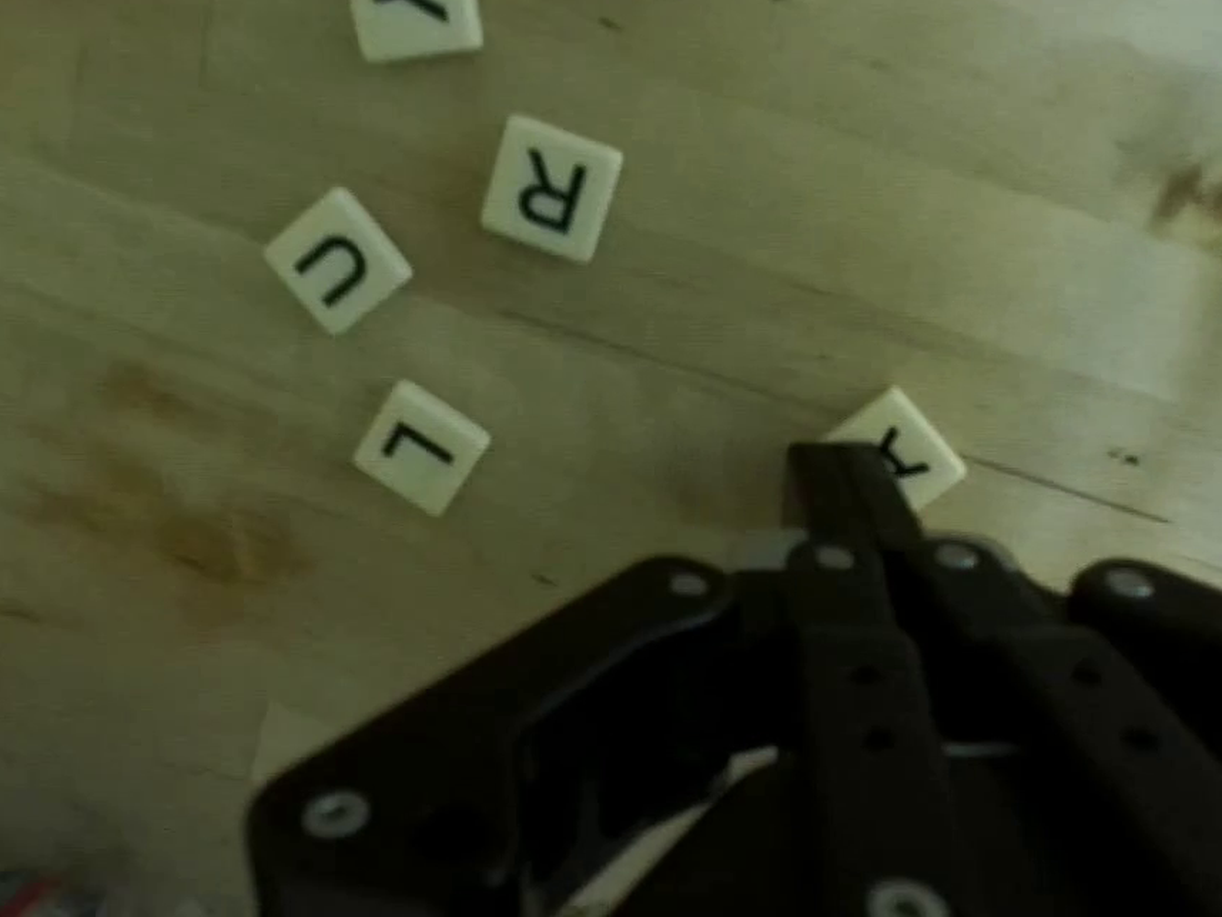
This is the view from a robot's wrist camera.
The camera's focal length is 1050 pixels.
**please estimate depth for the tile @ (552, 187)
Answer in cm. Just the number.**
16.2

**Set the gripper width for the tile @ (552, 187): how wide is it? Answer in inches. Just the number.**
0.7

